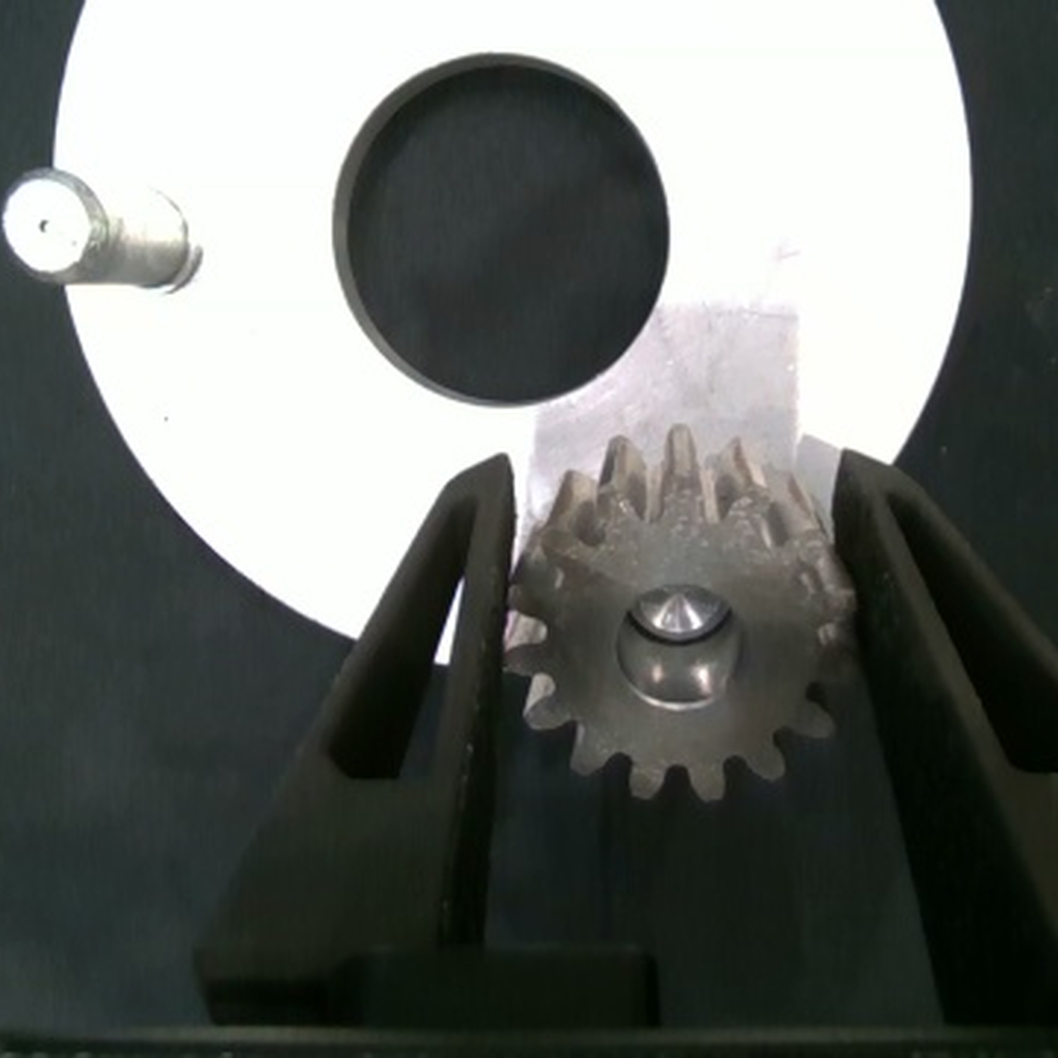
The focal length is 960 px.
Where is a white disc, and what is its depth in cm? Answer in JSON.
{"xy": [789, 101], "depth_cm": 13.4}
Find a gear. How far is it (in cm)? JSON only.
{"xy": [683, 598], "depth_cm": 11.3}
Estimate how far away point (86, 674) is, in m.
0.171
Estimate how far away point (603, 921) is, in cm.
17.5
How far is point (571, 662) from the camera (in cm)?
11.0
